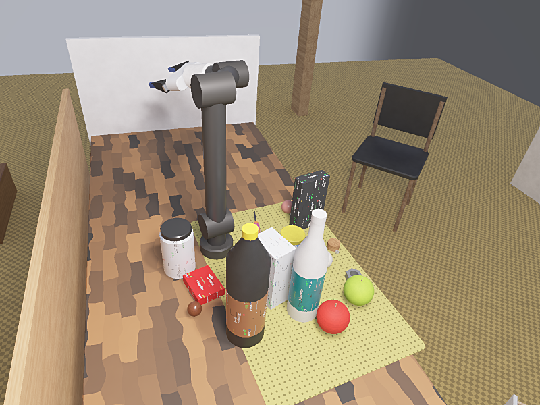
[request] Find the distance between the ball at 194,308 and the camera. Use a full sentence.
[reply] The ball at 194,308 sits 35.7 inches from the camera.
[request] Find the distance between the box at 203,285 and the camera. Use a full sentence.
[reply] The box at 203,285 sits 38.2 inches from the camera.
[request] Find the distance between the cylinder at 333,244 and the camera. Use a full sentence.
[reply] The cylinder at 333,244 sits 44.5 inches from the camera.
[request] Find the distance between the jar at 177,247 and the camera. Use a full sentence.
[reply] The jar at 177,247 sits 37.1 inches from the camera.
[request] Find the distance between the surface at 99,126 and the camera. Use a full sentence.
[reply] The surface at 99,126 sits 62.1 inches from the camera.
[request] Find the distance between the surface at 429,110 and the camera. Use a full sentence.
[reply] The surface at 429,110 sits 101.2 inches from the camera.
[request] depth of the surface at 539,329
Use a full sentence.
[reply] In camera coordinates, the surface at 539,329 has a depth of 83.7 inches.
